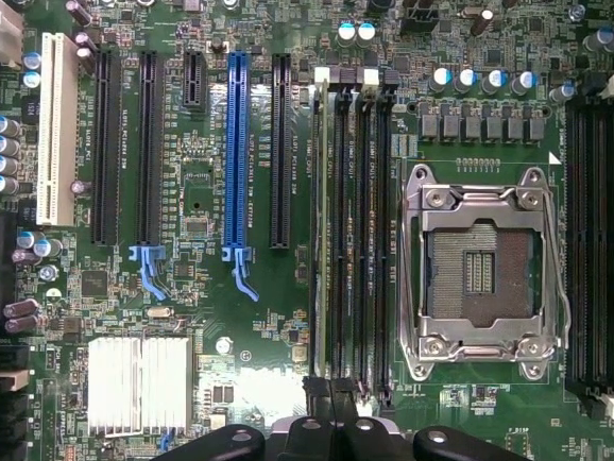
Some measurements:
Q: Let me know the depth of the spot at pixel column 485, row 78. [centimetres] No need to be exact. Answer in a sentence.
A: The spot at pixel column 485, row 78 appears at a camera distance of 20 centimetres.
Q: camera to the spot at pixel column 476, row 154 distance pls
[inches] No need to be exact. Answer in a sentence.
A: The distance from the camera to the spot at pixel column 476, row 154 is 8 inches.
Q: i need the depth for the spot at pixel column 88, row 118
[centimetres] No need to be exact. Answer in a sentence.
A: In this image, the depth of the spot at pixel column 88, row 118 is roughly 20 centimetres.
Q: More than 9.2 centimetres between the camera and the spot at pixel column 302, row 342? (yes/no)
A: Yes.
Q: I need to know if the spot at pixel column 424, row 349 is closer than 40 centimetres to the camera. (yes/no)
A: Yes.
